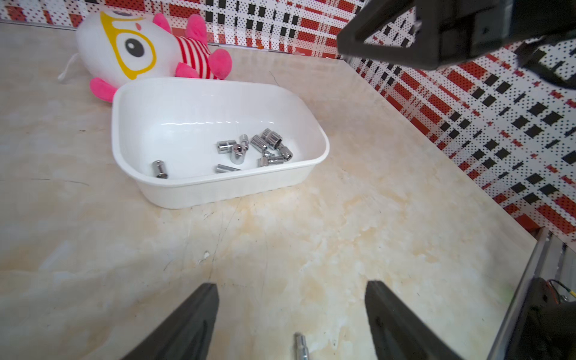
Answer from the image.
### In the direction the gripper is pointing, how far off is the chrome socket located at (157,164)?
a) 13.5 inches b) 6.3 inches
b) 6.3 inches

### What's the distance from the claw tips to the white storage box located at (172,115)?
a) 32.6 inches b) 11.5 inches c) 19.3 inches
b) 11.5 inches

### How much do the fingers need to go left or right to get in line with the chrome socket located at (157,164)?
a) 6.3 inches left b) 6.3 inches right
a) 6.3 inches left

